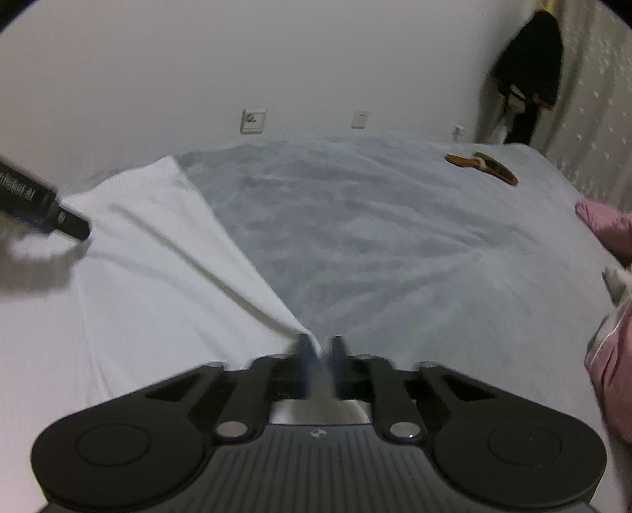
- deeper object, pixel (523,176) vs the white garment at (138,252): pixel (523,176)
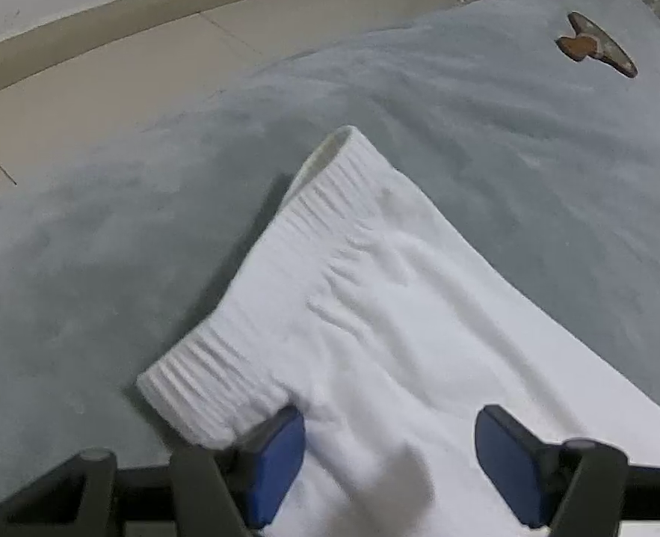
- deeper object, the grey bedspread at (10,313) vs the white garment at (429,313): the white garment
